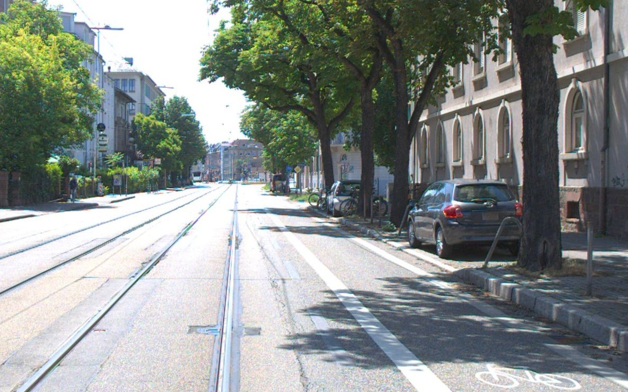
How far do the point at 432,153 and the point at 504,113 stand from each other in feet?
33.1

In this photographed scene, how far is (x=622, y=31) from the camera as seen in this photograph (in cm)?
2043

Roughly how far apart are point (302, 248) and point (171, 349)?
1067cm

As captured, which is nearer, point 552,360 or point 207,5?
point 552,360

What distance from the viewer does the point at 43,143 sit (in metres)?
46.3

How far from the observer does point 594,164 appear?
22.1 metres

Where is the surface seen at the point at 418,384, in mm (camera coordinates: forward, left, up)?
(6508, -773, -1341)

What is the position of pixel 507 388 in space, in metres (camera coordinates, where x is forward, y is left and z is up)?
(6.56, -1.44, -1.37)

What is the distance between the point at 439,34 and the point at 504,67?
5176mm

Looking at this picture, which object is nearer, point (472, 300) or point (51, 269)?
point (472, 300)

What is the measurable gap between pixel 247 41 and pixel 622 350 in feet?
118

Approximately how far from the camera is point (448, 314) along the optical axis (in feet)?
33.6

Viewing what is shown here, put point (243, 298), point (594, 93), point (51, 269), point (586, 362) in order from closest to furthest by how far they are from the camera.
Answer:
point (586, 362) < point (243, 298) < point (51, 269) < point (594, 93)

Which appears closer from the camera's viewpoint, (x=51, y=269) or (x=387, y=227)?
(x=51, y=269)

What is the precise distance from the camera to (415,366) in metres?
7.19

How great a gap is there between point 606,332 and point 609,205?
1268 cm

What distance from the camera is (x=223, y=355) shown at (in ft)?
24.6

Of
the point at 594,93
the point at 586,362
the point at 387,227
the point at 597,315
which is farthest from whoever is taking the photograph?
the point at 387,227

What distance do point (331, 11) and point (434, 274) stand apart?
1428 cm

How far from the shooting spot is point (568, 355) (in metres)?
8.04

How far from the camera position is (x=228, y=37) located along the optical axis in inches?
1739

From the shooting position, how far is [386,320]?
9.44 metres

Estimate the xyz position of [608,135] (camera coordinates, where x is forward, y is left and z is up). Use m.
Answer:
(21.18, -7.05, 1.38)
